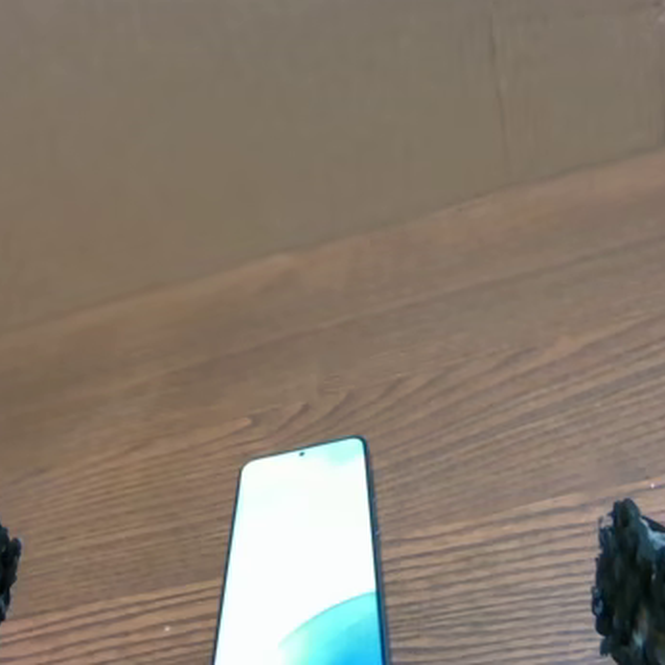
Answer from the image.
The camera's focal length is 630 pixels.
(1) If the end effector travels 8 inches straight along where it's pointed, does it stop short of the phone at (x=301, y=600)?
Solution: No
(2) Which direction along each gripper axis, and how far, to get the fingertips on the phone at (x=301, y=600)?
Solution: Left 0.1 inches / down 6.3 inches / forward 4.8 inches
